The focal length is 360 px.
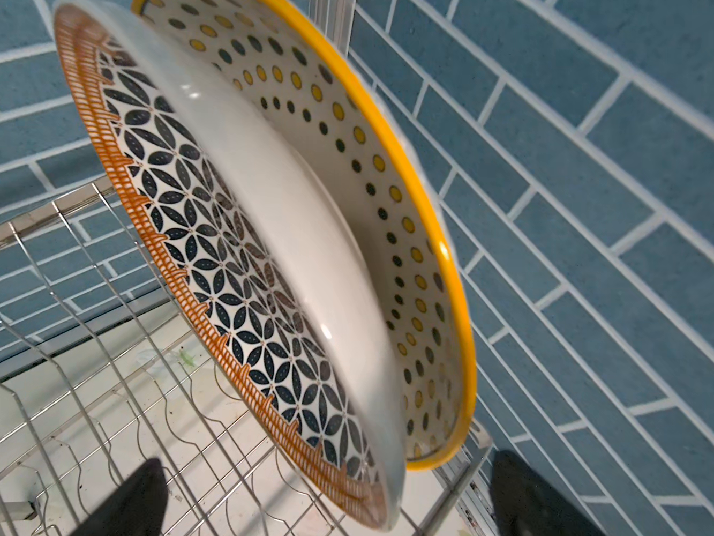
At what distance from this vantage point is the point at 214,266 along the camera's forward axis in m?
0.20

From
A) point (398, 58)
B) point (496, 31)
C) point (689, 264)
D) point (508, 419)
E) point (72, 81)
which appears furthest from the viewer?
point (508, 419)

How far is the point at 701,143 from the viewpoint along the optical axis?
8.03 inches

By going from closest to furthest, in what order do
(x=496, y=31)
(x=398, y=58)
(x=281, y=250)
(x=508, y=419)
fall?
(x=281, y=250)
(x=496, y=31)
(x=398, y=58)
(x=508, y=419)

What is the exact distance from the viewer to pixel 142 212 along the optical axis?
18.9 cm

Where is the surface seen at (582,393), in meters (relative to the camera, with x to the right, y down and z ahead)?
(0.189, 0.099, 0.331)

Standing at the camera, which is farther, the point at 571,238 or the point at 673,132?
the point at 571,238

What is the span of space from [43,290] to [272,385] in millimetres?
378

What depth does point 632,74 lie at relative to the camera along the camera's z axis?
21.4 cm

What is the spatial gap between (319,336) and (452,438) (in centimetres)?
6.5

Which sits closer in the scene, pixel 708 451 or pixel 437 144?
pixel 708 451

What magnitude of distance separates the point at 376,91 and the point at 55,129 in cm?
30.7

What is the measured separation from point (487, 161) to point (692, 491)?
268 mm

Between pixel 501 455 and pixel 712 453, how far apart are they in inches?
10.55

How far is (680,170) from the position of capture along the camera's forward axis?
21.5cm

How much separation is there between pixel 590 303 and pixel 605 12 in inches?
7.02

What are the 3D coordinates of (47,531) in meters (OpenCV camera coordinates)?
(-0.340, 0.269, 0.364)

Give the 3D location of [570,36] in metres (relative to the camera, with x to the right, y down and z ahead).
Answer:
(0.126, -0.130, 0.229)

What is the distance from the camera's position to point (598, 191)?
25.3cm

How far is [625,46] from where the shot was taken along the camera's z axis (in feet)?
0.69

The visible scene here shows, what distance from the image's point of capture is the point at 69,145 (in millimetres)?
298

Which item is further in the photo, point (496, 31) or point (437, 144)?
point (437, 144)

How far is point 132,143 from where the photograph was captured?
0.16 metres
